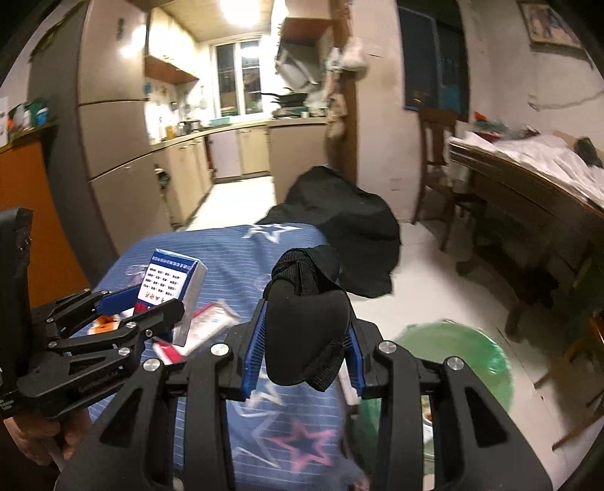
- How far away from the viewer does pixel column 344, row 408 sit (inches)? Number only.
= 9.1
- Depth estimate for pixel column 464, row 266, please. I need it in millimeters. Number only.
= 1079
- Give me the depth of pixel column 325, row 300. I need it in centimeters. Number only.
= 9.5
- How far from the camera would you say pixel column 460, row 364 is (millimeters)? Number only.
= 61
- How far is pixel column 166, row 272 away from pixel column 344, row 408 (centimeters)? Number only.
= 24.7
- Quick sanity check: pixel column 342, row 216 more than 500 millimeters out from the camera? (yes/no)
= Yes
